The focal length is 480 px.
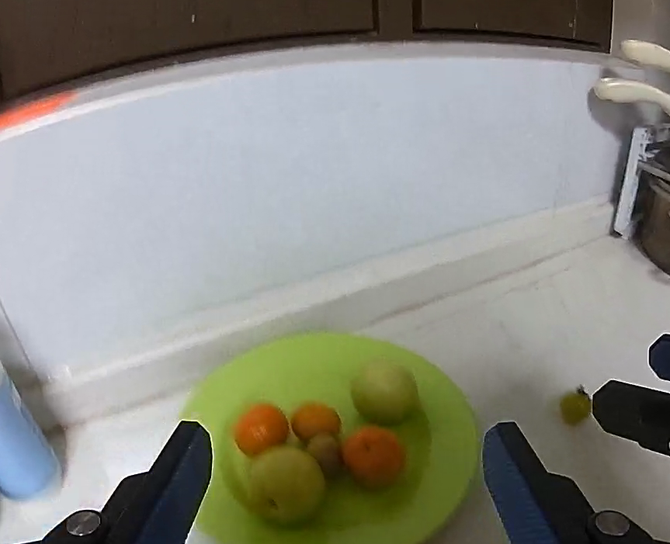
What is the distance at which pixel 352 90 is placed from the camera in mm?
357

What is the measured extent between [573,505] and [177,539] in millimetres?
80

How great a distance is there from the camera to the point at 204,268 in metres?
0.37

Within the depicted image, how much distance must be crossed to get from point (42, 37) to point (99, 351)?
0.848 feet

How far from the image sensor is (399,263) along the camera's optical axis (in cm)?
45.5

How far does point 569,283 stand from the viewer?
50.6 centimetres

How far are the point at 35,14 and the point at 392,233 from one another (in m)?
0.37

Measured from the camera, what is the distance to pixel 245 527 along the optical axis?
26.2 centimetres

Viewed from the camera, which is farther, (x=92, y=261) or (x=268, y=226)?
(x=268, y=226)

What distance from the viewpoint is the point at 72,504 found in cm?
28.6

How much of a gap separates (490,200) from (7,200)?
44.4cm

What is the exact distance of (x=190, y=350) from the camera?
0.38 metres

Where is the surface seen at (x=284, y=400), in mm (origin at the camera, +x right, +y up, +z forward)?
(-40, -101, 366)

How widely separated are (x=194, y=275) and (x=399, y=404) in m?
0.19

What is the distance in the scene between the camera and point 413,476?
0.30 m

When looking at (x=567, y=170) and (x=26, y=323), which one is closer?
(x=26, y=323)

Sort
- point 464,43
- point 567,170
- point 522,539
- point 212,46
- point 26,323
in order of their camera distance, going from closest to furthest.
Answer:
point 522,539, point 26,323, point 212,46, point 464,43, point 567,170

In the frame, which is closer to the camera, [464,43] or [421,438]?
[421,438]

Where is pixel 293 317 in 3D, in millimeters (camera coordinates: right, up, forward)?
(-37, -40, 415)

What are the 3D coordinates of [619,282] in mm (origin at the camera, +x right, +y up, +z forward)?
(344, -8, 504)

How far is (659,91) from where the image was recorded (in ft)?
1.42

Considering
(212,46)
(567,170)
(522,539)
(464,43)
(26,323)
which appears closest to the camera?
(522,539)

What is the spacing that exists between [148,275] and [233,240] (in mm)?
73
